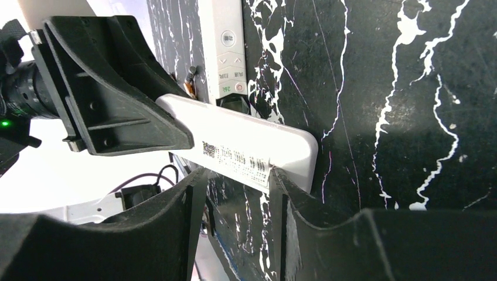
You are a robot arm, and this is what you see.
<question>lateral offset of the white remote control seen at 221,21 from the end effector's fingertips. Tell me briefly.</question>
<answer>11 mm left or so.</answer>
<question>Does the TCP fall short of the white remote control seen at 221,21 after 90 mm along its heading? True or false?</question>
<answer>True</answer>
